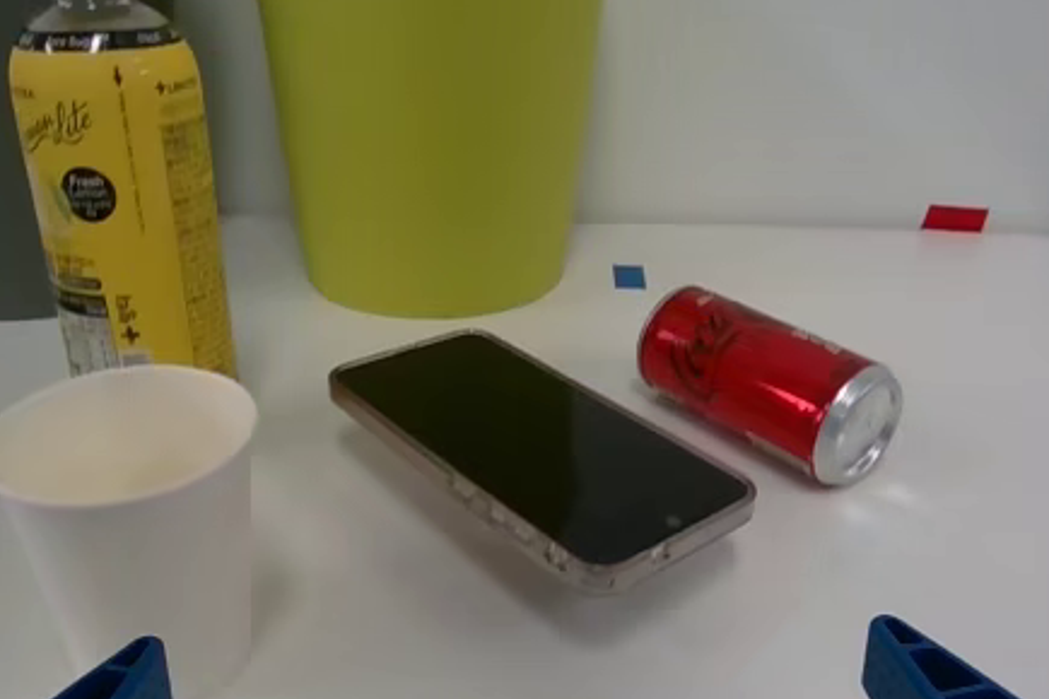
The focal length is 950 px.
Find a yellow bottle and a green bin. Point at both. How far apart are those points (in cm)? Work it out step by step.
Yellow bottle: pixel (119, 179), depth ≈ 32.4 cm
Green bin: pixel (425, 71), depth ≈ 45.2 cm
Offset in the image plane ≈ 12.2 cm
Depth offset = 45.2 - 32.4 = 12.8 cm
Distance = sqrt(offset in the image plane^2 + depth offset^2) = sqrt(12.2^2 + 12.8^2) = 17.7 cm
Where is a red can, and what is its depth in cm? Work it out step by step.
Pixel: (770, 379)
Edge pixels: (643, 335), (888, 442)
Apparent size = sqrt((888 - 643)^2 + (442 - 335)^2) = 267 px
Real size ≈ 11.3 cm
Depth = focal length * real size / apparent size = 950 * 11.3 / 267 = 40.2 cm
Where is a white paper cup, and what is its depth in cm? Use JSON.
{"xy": [124, 521], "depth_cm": 23.1}
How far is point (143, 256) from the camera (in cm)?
33.9
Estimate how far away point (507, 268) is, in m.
0.524
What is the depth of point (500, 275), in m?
0.523
